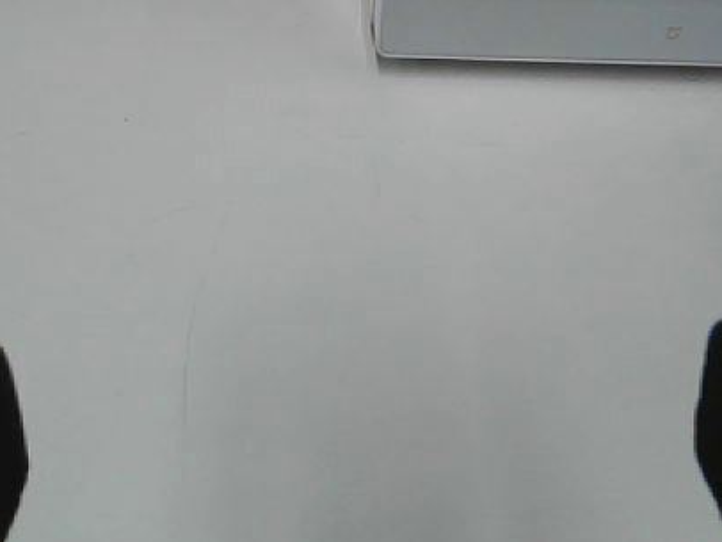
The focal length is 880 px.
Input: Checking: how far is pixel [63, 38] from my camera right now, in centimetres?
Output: around 53.2 centimetres
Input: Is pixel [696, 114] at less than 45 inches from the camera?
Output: yes
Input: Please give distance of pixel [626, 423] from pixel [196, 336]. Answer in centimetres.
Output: around 20.0 centimetres
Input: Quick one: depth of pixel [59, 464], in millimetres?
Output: around 374 millimetres
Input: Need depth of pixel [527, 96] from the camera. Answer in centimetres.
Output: around 52.4 centimetres
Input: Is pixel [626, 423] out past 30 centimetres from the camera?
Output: yes
